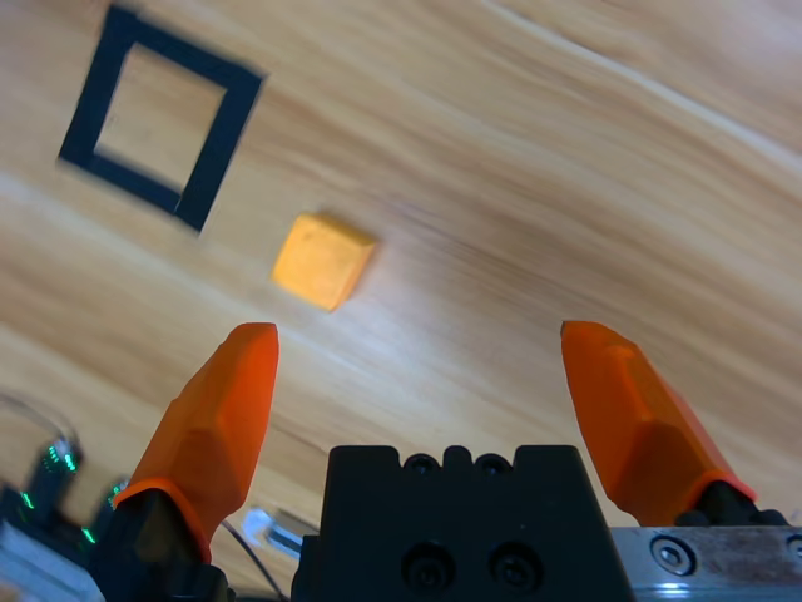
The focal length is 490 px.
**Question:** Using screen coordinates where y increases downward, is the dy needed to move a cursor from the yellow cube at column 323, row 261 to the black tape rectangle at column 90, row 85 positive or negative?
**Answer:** negative

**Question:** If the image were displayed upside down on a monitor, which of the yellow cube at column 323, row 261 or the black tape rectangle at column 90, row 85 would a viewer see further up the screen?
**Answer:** the yellow cube

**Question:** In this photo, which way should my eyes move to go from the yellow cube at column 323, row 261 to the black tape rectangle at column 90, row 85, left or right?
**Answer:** left

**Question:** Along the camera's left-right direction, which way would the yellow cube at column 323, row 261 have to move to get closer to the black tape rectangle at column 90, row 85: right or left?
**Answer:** left

